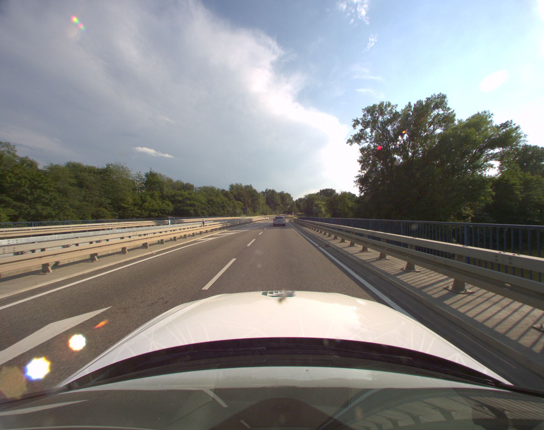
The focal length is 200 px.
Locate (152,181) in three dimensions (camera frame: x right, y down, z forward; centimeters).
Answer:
(-4461, -1159, 7364)

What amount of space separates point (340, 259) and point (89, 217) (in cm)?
6977

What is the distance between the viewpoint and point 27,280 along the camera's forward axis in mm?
4750

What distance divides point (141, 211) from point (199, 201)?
19847 mm

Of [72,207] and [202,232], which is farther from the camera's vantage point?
[72,207]

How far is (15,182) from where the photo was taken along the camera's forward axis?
38409 millimetres

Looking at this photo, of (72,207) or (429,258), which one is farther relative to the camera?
(72,207)

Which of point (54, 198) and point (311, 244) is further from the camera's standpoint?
point (54, 198)

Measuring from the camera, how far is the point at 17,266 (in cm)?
454

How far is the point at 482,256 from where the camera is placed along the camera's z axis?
3.21m

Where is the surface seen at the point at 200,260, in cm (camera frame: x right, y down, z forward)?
(-261, 160, 708)

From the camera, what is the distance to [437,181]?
44044mm

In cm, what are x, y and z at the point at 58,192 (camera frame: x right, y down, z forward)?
(-4754, -450, 4450)

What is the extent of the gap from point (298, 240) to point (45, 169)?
64229mm

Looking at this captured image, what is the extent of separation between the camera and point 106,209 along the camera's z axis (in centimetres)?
6712

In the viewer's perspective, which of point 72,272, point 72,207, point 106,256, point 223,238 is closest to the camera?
point 72,272

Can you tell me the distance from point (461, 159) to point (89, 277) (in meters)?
69.5

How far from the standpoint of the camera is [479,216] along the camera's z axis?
5083 cm

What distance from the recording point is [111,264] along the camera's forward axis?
6490 mm

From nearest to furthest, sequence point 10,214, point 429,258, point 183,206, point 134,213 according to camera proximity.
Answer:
point 429,258 < point 10,214 < point 134,213 < point 183,206

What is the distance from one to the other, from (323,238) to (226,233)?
8.99m

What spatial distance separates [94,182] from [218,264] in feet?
228

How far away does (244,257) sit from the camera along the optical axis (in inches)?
294
